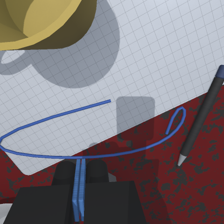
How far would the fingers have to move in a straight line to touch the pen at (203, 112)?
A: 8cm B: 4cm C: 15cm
C
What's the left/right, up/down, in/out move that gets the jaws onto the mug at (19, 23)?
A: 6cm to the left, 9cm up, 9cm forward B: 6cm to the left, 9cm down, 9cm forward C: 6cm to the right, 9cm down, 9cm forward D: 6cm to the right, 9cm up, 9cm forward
A
